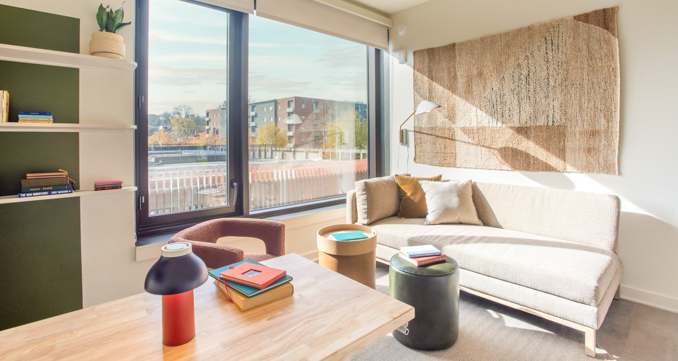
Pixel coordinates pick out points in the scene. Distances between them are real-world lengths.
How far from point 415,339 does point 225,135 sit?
209cm

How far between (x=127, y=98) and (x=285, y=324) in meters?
1.88

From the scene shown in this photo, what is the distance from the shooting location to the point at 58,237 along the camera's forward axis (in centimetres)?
201

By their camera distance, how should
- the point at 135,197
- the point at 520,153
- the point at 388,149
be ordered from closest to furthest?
1. the point at 135,197
2. the point at 520,153
3. the point at 388,149

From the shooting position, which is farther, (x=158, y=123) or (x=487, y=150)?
(x=487, y=150)

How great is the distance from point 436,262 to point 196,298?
51.0 inches

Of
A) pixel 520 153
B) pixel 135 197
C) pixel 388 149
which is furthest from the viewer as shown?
pixel 388 149

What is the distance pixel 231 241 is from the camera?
268 centimetres

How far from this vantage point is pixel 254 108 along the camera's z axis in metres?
3.00

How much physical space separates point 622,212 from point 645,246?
27 cm

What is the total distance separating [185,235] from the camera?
1979 mm

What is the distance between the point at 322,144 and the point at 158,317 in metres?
2.63

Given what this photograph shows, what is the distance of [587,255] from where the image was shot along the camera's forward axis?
2.13m

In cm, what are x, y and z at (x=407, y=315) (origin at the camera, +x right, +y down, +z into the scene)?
(25, 49, 123)

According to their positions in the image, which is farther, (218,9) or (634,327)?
(218,9)

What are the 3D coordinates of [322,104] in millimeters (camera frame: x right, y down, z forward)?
(-170, -804, 3625)

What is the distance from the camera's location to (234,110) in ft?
9.41

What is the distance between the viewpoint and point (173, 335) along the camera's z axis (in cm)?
102

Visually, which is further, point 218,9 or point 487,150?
point 487,150

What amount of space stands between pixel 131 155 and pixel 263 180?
1.13 m

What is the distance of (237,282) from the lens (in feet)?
4.34

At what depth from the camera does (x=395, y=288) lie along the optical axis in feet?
6.50

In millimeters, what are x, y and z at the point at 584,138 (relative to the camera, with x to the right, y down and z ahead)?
(1923, -327, 2672)
